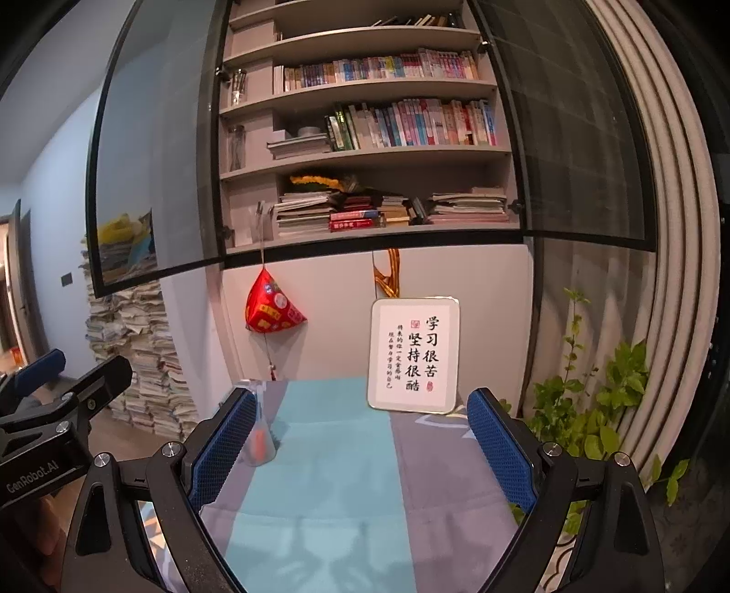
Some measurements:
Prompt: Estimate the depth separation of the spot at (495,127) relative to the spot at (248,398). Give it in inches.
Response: Approximately 27.5 inches.

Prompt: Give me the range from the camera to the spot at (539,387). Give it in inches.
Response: Approximately 21.0 inches.

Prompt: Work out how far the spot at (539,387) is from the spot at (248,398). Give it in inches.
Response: Approximately 25.1 inches.

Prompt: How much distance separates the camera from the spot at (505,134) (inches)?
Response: Approximately 29.0 inches.

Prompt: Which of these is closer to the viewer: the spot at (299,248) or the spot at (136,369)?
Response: The spot at (299,248).

